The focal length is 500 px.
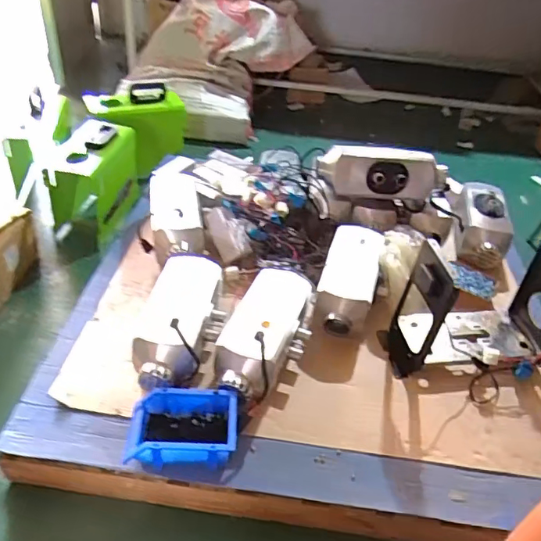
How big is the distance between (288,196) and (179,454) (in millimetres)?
721

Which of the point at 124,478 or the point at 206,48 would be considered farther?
the point at 206,48

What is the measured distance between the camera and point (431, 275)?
3.118 ft

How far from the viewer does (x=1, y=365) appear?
3.522 feet

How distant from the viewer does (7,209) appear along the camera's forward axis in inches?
54.22

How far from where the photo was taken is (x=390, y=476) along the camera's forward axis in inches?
34.19

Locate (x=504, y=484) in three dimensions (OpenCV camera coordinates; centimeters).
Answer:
(40.5, 37.0, 86.7)

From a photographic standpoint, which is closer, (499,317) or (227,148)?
(499,317)

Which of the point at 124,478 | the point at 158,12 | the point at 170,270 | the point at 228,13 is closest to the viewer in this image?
the point at 124,478

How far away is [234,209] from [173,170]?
0.835ft

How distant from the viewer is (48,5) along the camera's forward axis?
1828 millimetres

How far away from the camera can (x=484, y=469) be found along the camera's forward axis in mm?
892

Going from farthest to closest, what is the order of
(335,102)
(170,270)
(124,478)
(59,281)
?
1. (335,102)
2. (59,281)
3. (170,270)
4. (124,478)

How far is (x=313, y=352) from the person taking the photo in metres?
1.104

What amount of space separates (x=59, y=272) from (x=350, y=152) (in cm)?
81.4

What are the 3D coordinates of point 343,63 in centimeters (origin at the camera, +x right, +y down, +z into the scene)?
(37.6, -106.4, 257.7)

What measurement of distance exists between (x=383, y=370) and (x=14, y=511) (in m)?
0.739

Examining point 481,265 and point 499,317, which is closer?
point 499,317

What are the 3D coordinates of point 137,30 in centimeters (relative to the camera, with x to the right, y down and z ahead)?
(-53.5, -97.1, 202.3)

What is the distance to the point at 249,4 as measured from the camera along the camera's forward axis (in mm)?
1646

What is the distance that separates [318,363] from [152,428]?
1.305 ft

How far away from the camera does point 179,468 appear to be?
825 mm

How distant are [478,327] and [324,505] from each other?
54.8 centimetres
